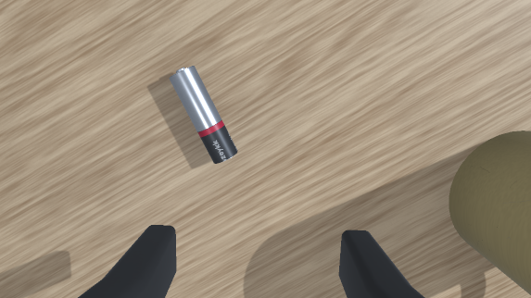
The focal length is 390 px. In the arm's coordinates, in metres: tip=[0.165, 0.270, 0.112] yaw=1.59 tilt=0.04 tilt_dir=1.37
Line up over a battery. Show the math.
Battery: pixel (203, 114)
Where the gripper would land: (252, 162)
Offset right in the picture ≈ -0.025 m
Offset up in the picture ≈ 0.028 m
Picture right, in the arm's axes = (cos(yaw), sin(yaw)) = (cos(1.59), sin(1.59)) = (-0.019, 1.000)
Picture up, in the arm's axes = (-sin(yaw), cos(yaw)) = (-1.000, -0.019)
Move = offset right × picture right + offset up × picture up = -0.025 × (-0.019, 1.000) + 0.028 × (-1.000, -0.019) = (-0.028, -0.026) m
Goal = tip + move = (0.165, 0.270) + (-0.028, -0.026) = (0.137, 0.244) m
Distance to move = √((-0.028)² + (-0.026)²) = 0.038 m
Lined up already (within 0.02 m)? 0.038 ≥ 0.02, so no
